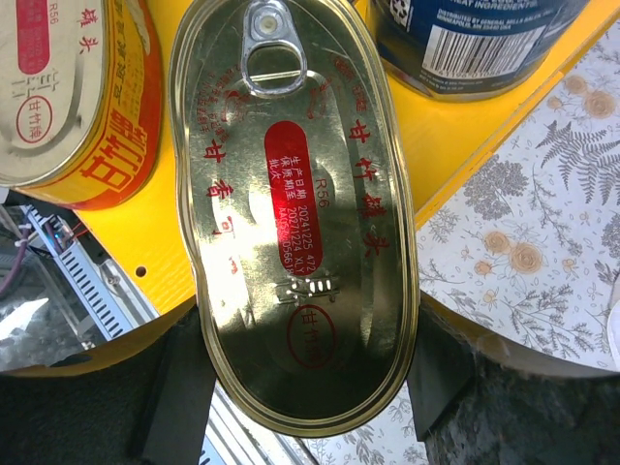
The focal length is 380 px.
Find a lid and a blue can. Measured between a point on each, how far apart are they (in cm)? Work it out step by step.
Lid: pixel (295, 210), depth ≈ 11.2 cm
Blue can: pixel (461, 50), depth ≈ 13.4 cm
Gap across the image ≈ 8.3 cm
Depth gap = 13.4 - 11.2 = 2.2 cm
Distance = sqrt(gap across the image^2 + depth gap^2) = sqrt(8.3^2 + 2.2^2) = 8.6 cm
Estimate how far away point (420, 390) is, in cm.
10.5
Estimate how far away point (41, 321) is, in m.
1.02
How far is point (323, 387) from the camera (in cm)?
10.8
